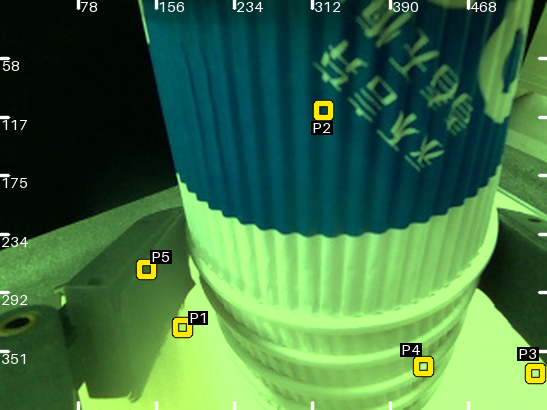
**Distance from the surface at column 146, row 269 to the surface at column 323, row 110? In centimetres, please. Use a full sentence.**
The segment joining the surface at column 323, row 110 and the surface at column 146, row 269 has a length of 4.8 cm.

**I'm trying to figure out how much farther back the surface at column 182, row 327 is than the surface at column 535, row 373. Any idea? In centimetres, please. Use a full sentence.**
Behind the surface at column 535, row 373, at a greater camera distance, sits the surface at column 182, row 327, by 9.3 cm.

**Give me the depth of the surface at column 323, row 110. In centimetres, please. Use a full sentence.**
The distance between the camera and the surface at column 323, row 110 comes out to 4.3 cm.

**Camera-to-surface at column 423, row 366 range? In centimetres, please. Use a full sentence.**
The distance between the lens and the surface at column 423, row 366 is 7.6 cm.

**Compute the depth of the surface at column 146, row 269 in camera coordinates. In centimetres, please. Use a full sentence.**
The estimated depth of the surface at column 146, row 269 from the camera is 7.2 cm.

